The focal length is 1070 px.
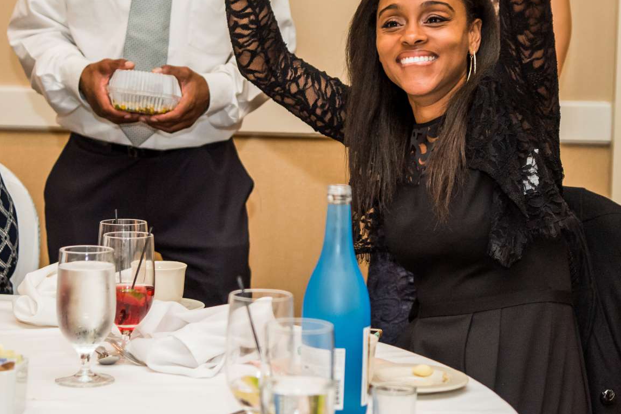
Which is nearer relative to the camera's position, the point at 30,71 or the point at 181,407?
the point at 181,407

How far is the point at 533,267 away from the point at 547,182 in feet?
0.48

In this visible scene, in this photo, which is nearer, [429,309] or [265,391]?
[265,391]

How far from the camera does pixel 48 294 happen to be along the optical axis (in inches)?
66.7

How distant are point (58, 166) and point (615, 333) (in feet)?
5.30

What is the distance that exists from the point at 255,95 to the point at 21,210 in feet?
2.44

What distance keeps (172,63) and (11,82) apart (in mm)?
953

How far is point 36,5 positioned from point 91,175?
1.59 ft

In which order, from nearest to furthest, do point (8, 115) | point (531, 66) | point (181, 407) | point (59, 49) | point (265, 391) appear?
point (265, 391) < point (181, 407) < point (531, 66) < point (59, 49) < point (8, 115)

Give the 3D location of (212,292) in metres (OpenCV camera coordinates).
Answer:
(-0.25, 0.22, 2.84)

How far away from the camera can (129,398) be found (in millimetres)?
1334

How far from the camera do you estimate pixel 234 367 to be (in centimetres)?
119

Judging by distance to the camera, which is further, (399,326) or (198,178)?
(198,178)

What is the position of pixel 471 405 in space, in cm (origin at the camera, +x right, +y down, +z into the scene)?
(20, 24, 132)

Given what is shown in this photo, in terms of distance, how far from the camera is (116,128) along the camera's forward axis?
9.10 feet

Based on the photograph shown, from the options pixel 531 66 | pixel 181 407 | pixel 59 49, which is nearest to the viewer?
pixel 181 407

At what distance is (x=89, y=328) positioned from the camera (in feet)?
4.36

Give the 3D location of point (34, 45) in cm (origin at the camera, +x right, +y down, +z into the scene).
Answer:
(-72, -42, 284)

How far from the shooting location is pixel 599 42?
11.1 feet

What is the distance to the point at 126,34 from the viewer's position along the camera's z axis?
9.31 feet

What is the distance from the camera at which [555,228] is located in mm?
1755

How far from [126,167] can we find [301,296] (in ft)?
3.33

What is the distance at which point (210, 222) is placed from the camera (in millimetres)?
2842
